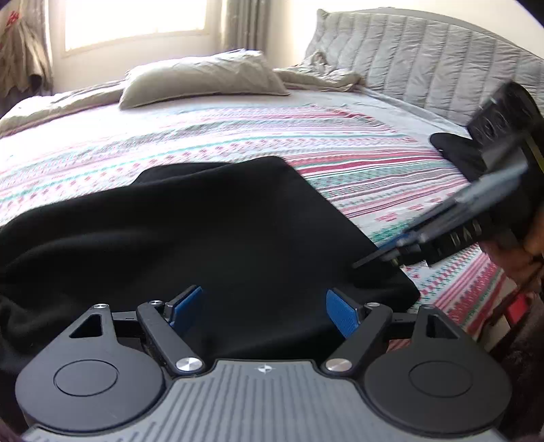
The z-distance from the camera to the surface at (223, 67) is 0.823 m.
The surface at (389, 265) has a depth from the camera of 0.163 m.
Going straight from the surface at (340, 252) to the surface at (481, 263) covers 0.187 m.
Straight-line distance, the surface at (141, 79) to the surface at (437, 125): 1.266 m.
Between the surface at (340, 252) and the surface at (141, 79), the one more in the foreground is the surface at (340, 252).
